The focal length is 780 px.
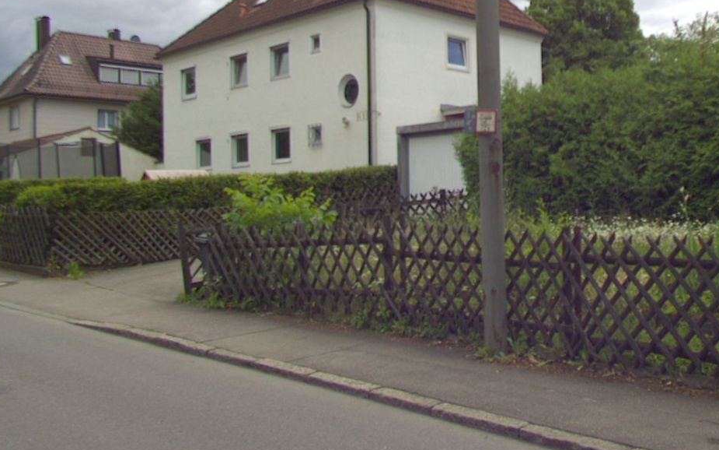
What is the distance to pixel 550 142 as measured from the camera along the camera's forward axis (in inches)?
440

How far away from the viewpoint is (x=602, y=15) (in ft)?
156

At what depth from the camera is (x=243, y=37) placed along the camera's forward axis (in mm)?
28598

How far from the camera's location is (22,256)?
16091 millimetres

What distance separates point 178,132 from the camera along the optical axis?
1279 inches

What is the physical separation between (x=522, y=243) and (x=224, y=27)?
2632cm

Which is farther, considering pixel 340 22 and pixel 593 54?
pixel 593 54

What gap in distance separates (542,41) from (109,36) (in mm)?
32860

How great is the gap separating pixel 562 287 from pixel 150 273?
32.1ft

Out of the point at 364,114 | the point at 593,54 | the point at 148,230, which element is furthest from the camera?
the point at 593,54

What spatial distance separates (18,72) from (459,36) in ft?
112

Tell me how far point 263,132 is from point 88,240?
42.8 feet

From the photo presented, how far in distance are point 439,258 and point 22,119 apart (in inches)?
1688

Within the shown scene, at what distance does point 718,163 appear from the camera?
9.05 metres

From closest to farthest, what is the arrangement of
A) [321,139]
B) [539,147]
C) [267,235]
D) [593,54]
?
[267,235], [539,147], [321,139], [593,54]

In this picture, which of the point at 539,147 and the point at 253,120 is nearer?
the point at 539,147

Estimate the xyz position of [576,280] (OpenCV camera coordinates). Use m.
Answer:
(2.14, 0.54, 7.45)

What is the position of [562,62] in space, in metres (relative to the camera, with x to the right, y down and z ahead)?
(3.24, -2.50, 11.93)

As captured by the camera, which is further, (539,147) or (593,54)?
(593,54)

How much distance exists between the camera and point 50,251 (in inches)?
599

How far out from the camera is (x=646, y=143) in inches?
397

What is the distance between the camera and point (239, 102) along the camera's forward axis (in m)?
29.1

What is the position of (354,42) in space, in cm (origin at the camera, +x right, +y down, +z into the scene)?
(-13, -550, 2407)
